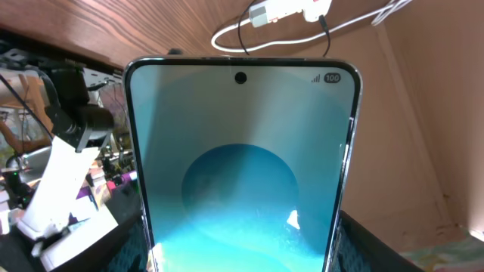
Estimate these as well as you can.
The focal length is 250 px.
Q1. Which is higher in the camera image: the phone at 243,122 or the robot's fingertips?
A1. the phone at 243,122

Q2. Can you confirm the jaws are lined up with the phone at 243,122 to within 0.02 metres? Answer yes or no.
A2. no

